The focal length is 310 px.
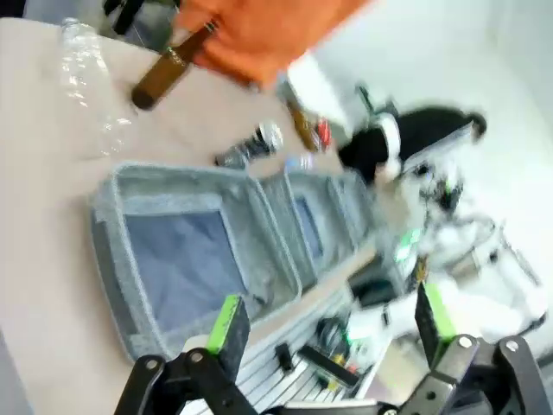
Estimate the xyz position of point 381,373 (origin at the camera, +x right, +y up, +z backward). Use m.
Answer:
(0.371, -0.568, -0.965)

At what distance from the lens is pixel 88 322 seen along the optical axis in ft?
0.95

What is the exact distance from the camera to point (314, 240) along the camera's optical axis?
79.1cm

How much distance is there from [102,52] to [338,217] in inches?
26.26

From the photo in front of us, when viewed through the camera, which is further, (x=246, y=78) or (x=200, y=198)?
(x=246, y=78)

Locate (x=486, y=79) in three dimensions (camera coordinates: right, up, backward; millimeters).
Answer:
(1963, 1241, -2269)

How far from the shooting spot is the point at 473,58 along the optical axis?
221.0cm

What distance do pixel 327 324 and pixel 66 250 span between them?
780 mm

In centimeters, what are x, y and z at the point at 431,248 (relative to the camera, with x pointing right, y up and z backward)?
(105.2, -24.6, -194.0)

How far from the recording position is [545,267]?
225.6cm

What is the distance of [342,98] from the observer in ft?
7.56

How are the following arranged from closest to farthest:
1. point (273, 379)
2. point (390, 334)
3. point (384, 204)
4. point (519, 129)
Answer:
point (273, 379)
point (390, 334)
point (384, 204)
point (519, 129)

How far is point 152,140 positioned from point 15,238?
0.28 meters

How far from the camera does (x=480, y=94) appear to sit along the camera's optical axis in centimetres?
236.2

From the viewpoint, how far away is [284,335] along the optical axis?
776mm

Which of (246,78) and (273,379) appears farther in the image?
(246,78)

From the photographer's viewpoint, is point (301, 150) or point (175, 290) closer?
point (175, 290)

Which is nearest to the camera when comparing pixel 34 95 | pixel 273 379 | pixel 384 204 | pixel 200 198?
pixel 34 95

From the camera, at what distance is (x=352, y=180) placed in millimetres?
1100

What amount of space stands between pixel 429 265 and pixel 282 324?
84.18 inches

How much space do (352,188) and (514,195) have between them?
243.2 cm

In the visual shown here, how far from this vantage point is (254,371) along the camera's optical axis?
0.64 meters

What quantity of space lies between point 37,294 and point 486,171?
3289 mm
